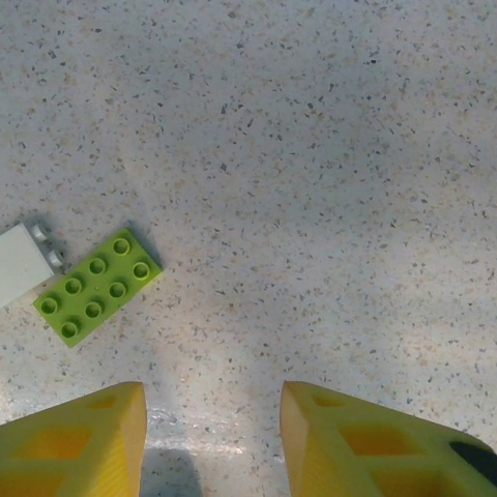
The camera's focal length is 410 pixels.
Could you tell me the width of the green lego at pixel (119,268)?
1. 3 centimetres 2. 5 centimetres
1
How long is the green lego at pixel (119,268)?
1. 10 centimetres 2. 14 centimetres 3. 6 centimetres
3
